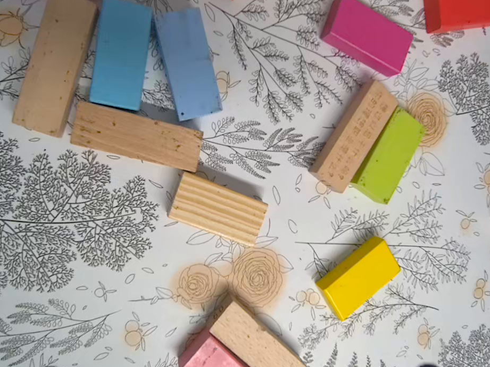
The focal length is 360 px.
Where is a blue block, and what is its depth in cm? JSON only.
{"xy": [181, 25], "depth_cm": 21.5}
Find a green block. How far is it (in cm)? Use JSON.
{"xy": [380, 173], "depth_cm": 25.4}
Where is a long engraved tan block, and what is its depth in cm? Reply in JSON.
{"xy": [114, 131], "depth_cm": 21.1}
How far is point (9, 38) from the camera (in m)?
0.208
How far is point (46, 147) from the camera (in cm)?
21.6
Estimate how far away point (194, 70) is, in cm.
21.8
